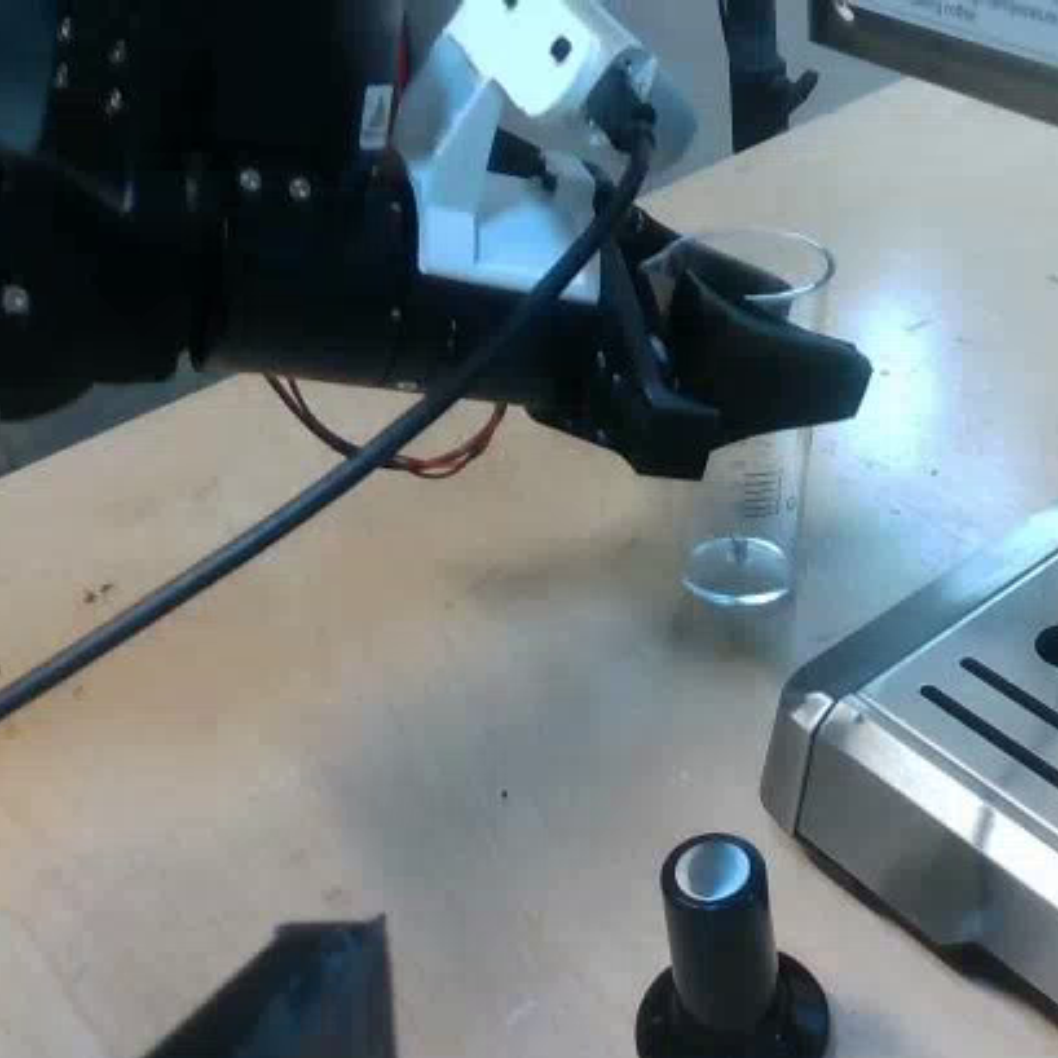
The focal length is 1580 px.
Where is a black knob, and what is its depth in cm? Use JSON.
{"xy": [733, 1020], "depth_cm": 38.3}
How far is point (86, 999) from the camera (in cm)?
43.8
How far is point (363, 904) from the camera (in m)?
0.455
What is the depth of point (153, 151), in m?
0.344
